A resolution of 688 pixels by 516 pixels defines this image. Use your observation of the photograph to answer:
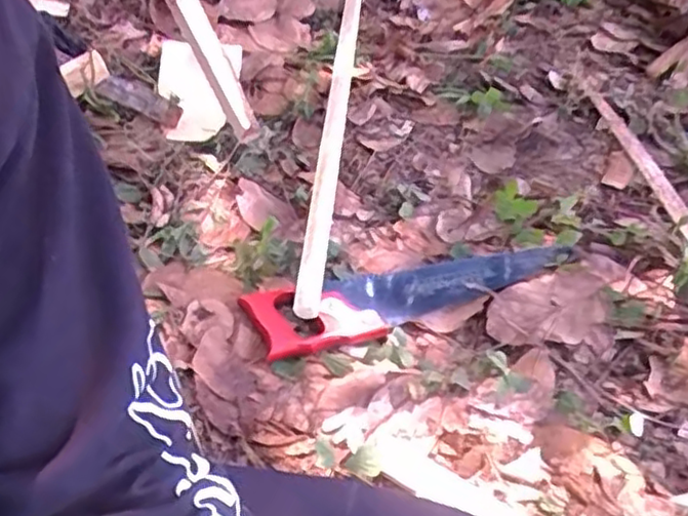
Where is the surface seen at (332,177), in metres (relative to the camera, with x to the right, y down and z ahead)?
(-0.015, -0.104, 0.923)

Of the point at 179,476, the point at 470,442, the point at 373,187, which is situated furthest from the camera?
the point at 373,187

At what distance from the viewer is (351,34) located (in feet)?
3.879

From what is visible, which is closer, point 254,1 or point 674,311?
point 674,311

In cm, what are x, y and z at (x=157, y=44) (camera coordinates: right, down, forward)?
(-28.6, -32.6, 107.9)

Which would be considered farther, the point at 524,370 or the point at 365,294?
the point at 365,294

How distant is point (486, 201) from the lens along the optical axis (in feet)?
2.992

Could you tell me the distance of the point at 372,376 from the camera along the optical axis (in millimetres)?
737

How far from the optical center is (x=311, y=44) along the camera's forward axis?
114.5 centimetres

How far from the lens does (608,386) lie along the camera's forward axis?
2.529 ft

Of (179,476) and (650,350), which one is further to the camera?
(650,350)

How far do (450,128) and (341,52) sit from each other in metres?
0.222

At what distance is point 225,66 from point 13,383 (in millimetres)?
702

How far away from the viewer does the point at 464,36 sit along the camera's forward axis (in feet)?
3.939

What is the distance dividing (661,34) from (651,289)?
63.2cm

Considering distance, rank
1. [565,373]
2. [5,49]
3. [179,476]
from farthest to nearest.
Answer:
[565,373], [179,476], [5,49]

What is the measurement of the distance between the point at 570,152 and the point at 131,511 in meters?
0.900

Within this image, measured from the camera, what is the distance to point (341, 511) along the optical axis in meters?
0.415

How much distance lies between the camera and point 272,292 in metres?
0.793

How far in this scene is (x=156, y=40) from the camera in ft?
3.571

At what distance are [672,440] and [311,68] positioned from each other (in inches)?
28.03

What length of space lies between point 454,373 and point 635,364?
20.9 centimetres

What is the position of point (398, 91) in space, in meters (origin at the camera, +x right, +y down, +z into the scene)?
(0.083, -0.254, 1.088)
